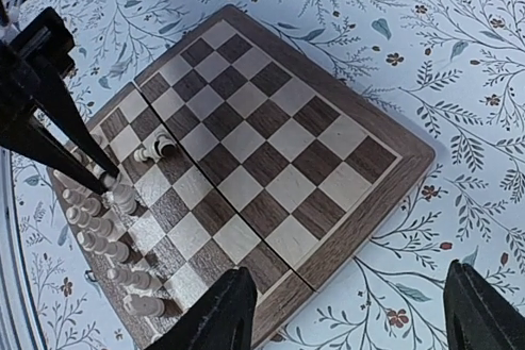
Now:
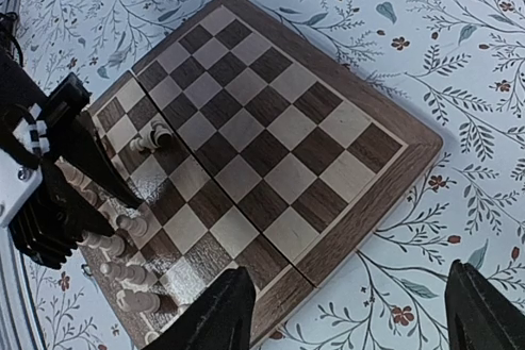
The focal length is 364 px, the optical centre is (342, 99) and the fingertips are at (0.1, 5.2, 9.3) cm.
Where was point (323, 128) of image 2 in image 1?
[321, 140]
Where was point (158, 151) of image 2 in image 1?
[161, 161]
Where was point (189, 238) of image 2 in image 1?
[192, 245]
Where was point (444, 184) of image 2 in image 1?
[436, 194]
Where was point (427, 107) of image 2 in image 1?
[420, 121]
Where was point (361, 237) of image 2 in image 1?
[358, 244]
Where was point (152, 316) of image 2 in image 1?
[157, 320]
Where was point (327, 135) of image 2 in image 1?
[325, 147]
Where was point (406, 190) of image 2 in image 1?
[400, 200]
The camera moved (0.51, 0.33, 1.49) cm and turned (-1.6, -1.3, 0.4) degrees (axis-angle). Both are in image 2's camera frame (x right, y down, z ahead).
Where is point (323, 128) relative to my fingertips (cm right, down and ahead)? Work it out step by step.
Match in image 1: (321, 140)
Lens distortion: small
With the camera's turn undone = (321, 140) rotated by (1.6, 1.3, -0.4) degrees = (330, 130)
Parallax in x = 330 - 323 = 7 px, too small to triangulate
Depth ≈ 28.3 cm
Right of the camera = (x - centre x) · depth / focal length = (323 - 342) · 28.3 / 364 = -1.5 cm
Down from the camera = (y - centre y) · depth / focal length = (128 - 99) · 28.3 / 364 = 2.3 cm
From the fingertips = (right, down, depth) - fingertips = (-1.5, 2.3, 28.3) - (0.1, 5.2, 9.3) = (-1.6, -2.9, 19.0) cm
Between the fingers? no
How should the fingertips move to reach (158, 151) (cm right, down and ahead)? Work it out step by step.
Match in image 1: (161, 161)
Lens distortion: too large to triangulate
Depth ≈ 28.6 cm
Right of the camera ≈ -16.0 cm
Down from the camera ≈ 4.5 cm
From the fingertips = (right, down, depth) - fingertips = (-16.0, 4.5, 28.6) - (0.1, 5.2, 9.3) = (-16.1, -0.7, 19.3) cm
Between the fingers? no
